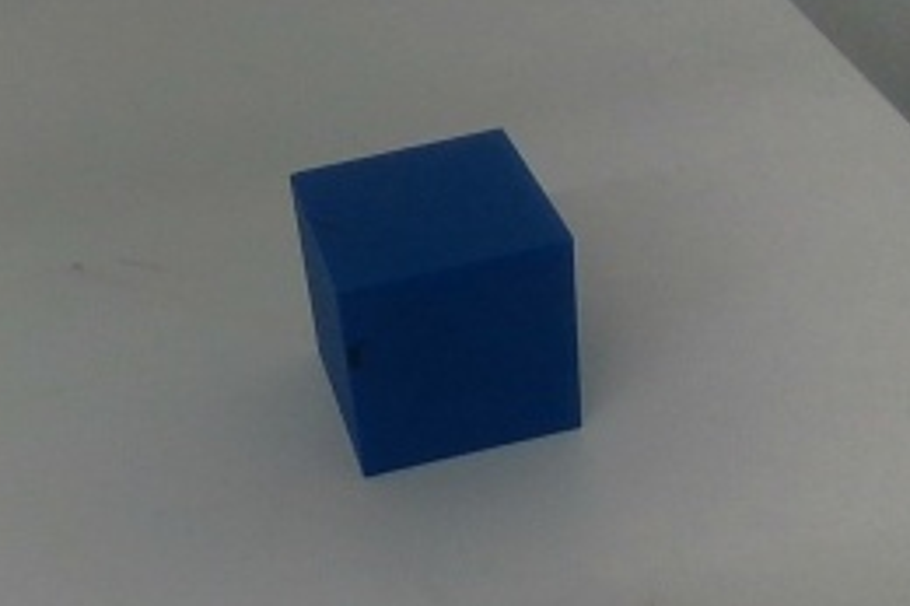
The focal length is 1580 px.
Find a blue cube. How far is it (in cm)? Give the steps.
Pixel: (439, 299)
Opposite edges: (414, 150), (481, 451)
Size in the image = √((481 − 414)² + (451 − 150)²) = 308 px
Actual size ≈ 6.9 cm
Depth = focal length × actual size ÷ size in the image = 1580 × 6.9 ÷ 308 = 35.4 cm
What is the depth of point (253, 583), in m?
0.33
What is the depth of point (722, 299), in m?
0.38
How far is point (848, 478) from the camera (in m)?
0.33
